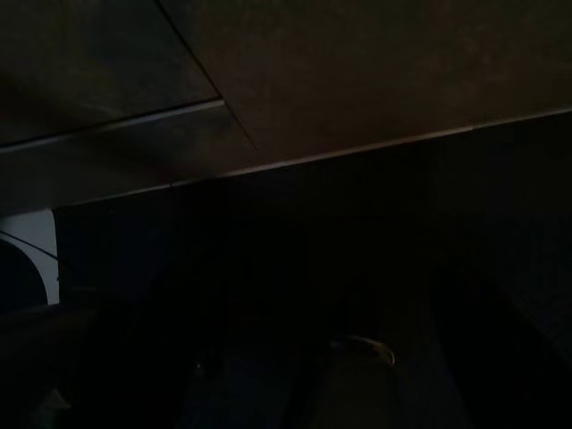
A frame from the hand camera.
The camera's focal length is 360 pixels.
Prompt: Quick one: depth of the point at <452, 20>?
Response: 28.4 cm.

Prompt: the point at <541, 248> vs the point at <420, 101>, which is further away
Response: The point at <541, 248>.

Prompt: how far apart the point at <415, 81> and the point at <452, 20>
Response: 9.3 cm.

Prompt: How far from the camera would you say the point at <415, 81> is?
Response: 37.5 cm.

